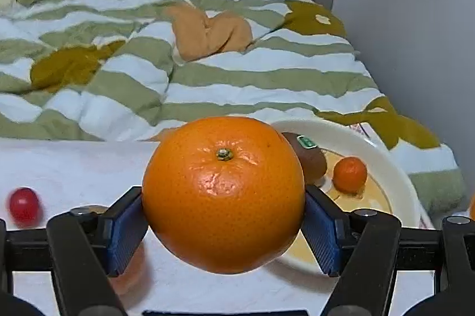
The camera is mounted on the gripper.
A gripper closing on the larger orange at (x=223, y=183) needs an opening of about 51mm.
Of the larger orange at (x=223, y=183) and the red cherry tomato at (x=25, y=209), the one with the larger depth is the red cherry tomato.
